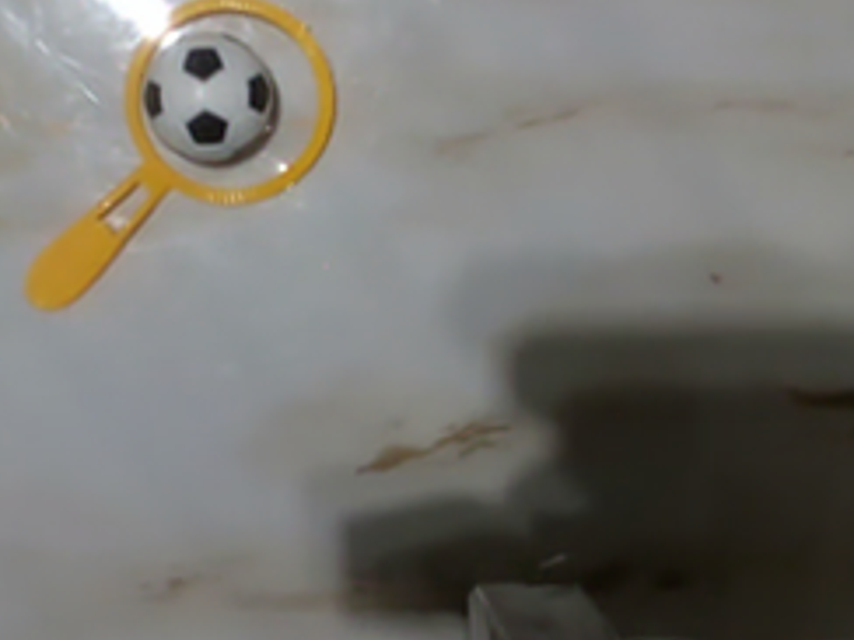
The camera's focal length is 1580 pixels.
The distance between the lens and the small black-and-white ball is 421 millimetres.
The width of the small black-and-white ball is 35 millimetres.
